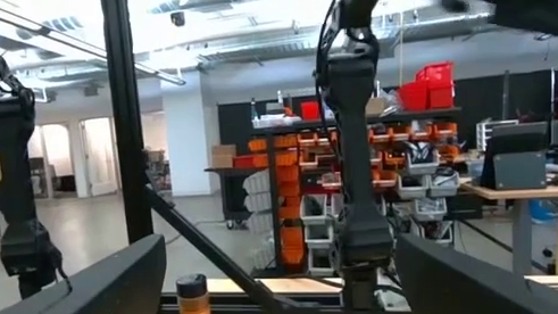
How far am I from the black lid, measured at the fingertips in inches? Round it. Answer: 17 inches
